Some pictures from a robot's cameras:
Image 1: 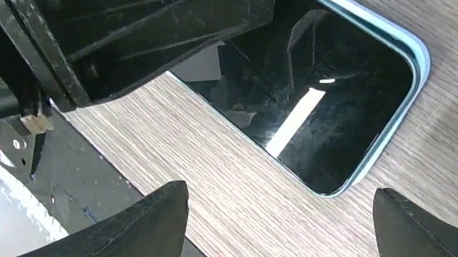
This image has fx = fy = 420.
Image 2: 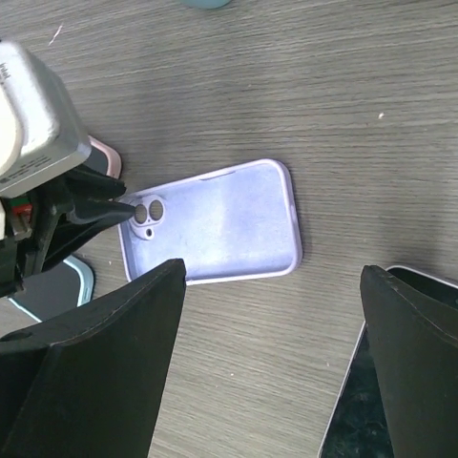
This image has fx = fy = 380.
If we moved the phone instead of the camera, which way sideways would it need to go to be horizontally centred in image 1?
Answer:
left
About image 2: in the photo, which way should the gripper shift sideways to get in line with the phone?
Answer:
right
